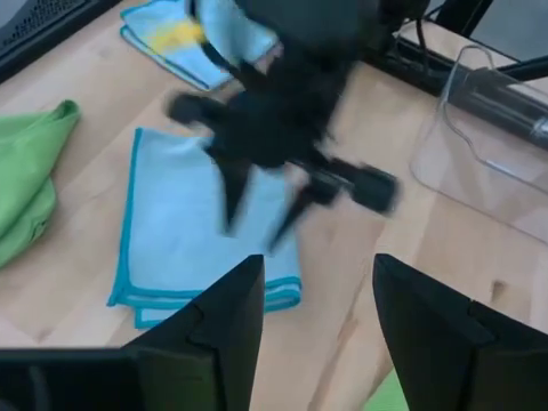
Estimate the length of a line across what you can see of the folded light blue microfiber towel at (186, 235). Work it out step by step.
Real span ≈ 18.5 cm
Edge pixels: (121, 225), (298, 253)
Span in pixels = √((298 - 121)² + (253 - 225)²) = 179 px
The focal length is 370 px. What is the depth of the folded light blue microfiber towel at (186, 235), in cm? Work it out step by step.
Distance = focal length × real span / span in pixels = 370 × 18.5 / 179 = 38.2 cm
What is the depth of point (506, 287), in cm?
42.6
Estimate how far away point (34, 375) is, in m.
0.035
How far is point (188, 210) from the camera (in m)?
0.405
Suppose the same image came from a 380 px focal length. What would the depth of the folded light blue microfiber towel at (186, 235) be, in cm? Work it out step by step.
Distance = focal length × real span / span in pixels = 380 × 18.5 / 179 = 39.3 cm
